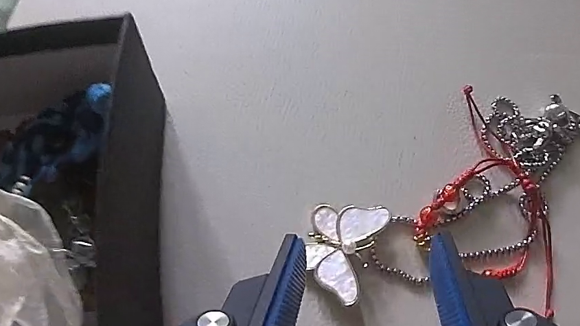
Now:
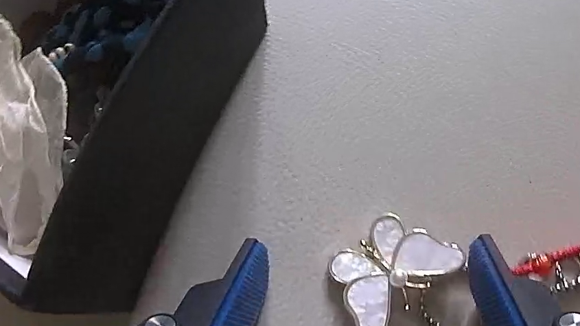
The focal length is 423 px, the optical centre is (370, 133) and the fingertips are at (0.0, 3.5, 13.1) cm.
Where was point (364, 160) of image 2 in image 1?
[283, 173]
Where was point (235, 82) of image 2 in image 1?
[161, 154]
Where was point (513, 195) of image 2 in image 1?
[406, 151]
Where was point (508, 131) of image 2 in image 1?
[383, 105]
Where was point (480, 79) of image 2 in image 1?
[346, 73]
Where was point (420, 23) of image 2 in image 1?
[282, 49]
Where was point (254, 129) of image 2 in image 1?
[190, 185]
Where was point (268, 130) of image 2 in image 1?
[200, 182]
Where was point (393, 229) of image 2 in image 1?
[328, 215]
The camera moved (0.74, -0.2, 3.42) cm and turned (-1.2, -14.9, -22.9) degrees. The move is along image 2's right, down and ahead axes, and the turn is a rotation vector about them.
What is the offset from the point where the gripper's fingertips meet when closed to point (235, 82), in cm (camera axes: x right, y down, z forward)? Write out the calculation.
Same point in image 1: (161, 154)
Lens distortion: too large to triangulate
Depth by eye ≈ 14.4 cm
Right of the camera ≈ -4.8 cm
Down from the camera ≈ -1.8 cm
From the fingertips = (right, down, depth) - fingertips = (-4.8, -1.8, 14.4) - (0.0, 3.5, 13.1) = (-4.8, -5.3, 1.3) cm
Is that point where the fingertips would close? no
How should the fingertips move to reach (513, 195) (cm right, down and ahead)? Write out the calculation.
Same point in image 1: (406, 151)
Lens distortion: too large to triangulate
Depth by eye ≈ 14.0 cm
Right of the camera ≈ 5.0 cm
Down from the camera ≈ 2.2 cm
From the fingertips = (right, down, depth) - fingertips = (5.0, 2.2, 14.0) - (0.0, 3.5, 13.1) = (5.0, -1.3, 0.9) cm
Is that point where the fingertips would close? maybe
